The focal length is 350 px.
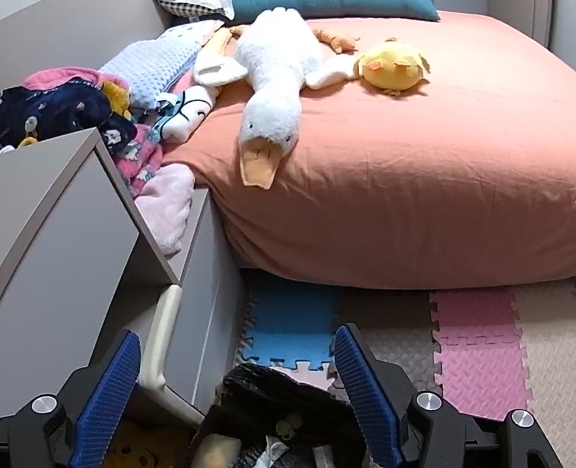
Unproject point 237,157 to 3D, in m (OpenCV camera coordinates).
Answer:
(-0.111, -0.171, 0.765)

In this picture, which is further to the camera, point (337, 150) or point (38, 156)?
point (337, 150)

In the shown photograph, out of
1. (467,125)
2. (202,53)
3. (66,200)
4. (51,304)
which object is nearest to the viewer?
(51,304)

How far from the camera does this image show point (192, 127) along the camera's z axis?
811 mm

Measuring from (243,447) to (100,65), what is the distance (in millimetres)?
1282

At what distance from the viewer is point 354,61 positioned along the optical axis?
3.255 ft

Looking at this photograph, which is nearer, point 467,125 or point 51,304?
point 51,304

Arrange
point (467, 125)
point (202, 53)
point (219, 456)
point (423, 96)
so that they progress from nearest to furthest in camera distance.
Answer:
point (219, 456) < point (467, 125) < point (423, 96) < point (202, 53)

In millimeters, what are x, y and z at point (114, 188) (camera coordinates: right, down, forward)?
(-222, -61, 412)

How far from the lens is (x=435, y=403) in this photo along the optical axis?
77 millimetres

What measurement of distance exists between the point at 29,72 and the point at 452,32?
1668 mm

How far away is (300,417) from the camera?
747 mm

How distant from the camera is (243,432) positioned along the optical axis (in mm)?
702

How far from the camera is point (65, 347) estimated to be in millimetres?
301

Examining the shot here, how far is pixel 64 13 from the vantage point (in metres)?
0.79

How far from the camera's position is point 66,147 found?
13.47 inches

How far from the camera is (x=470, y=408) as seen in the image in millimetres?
736

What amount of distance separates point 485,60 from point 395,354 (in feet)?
3.59

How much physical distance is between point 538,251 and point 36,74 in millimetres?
1350

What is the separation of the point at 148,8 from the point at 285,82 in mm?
1078

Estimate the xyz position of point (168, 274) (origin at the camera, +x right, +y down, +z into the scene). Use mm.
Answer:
(-198, 68, 559)

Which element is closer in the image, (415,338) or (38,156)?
(38,156)

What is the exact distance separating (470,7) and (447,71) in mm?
3139
